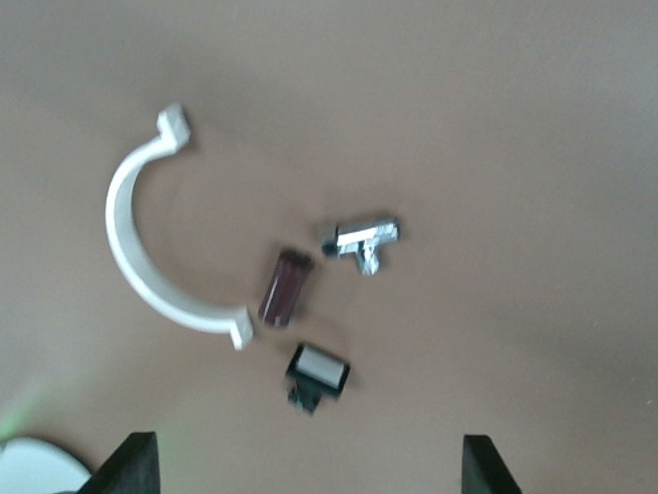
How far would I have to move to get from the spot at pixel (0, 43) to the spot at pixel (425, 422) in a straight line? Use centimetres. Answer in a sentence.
From the spot at pixel (0, 43) to the spot at pixel (425, 422) it is 46.5 centimetres.
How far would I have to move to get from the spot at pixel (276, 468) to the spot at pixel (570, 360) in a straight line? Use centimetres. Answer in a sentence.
From the spot at pixel (276, 468) to the spot at pixel (570, 360) it is 30.9 centimetres.
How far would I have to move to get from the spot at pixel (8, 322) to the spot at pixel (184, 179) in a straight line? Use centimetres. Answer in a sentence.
From the spot at pixel (8, 322) to the spot at pixel (184, 179) it is 27.5 centimetres.
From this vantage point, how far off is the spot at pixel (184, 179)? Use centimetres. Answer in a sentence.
From where the picture was taken, the spot at pixel (184, 179) is about 41.5 centimetres away.
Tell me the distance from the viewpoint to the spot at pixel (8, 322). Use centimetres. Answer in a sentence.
Relative to the camera, the spot at pixel (8, 322) sits at a depth of 52.9 centimetres.
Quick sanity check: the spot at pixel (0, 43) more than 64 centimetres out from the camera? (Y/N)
N
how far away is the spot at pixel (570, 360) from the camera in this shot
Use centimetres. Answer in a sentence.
In this image, the depth of the spot at pixel (570, 360) is roughly 39.7 centimetres.
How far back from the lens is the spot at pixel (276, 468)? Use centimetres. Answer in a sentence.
The spot at pixel (276, 468) is at a depth of 52.4 centimetres.
